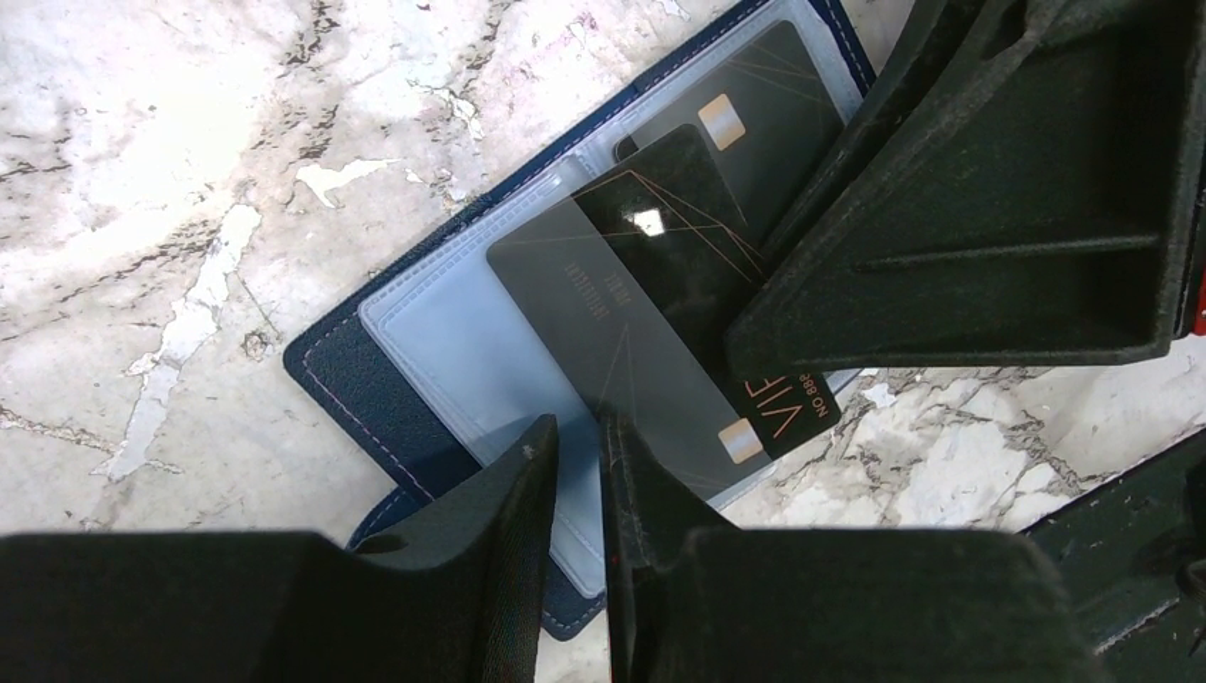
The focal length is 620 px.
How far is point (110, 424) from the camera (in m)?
0.127
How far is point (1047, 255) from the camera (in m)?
0.121
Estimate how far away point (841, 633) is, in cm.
3.1
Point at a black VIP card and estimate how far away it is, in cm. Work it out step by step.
Position in the image: (630, 273)
Edge pixels: (587, 186), (757, 453)
Span in pixels = sqrt((757 - 587)^2 + (453 - 186)^2) = 317 px
True span: about 8.0 cm
Distance = focal length * true span / span in pixels = 620 * 8.0 / 317 = 15.6 cm
